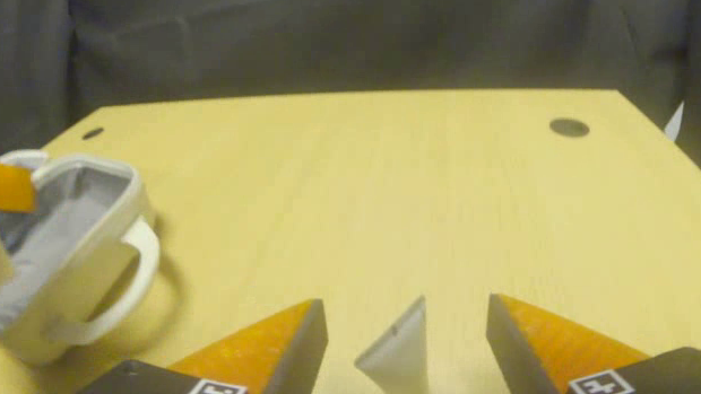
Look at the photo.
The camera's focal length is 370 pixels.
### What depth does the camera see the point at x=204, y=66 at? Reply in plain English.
Looks like 75.4 cm.

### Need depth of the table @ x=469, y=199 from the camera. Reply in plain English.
It's about 32.1 cm away.

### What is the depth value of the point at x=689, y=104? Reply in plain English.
Maybe 45.9 cm.

